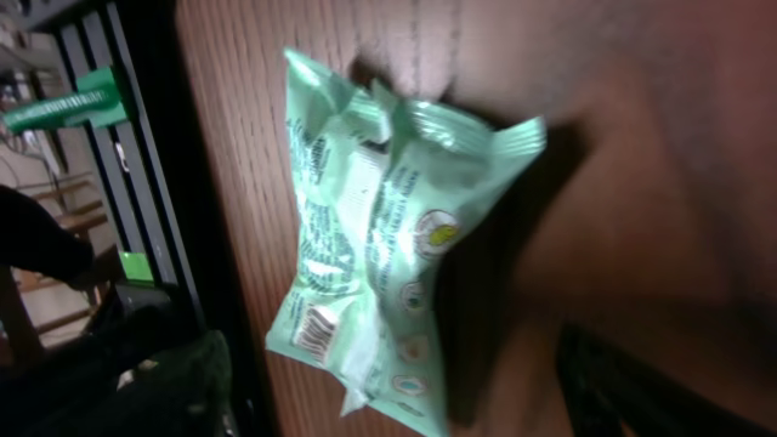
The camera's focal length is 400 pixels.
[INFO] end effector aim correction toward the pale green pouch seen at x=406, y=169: right: 5 mm, up: 40 mm
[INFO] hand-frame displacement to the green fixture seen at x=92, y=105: left: 124 mm, up: 46 mm, forward: 97 mm
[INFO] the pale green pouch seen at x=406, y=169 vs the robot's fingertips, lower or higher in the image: higher
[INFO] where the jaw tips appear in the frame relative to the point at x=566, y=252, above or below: below
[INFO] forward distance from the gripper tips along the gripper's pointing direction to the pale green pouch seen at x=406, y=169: 24 mm
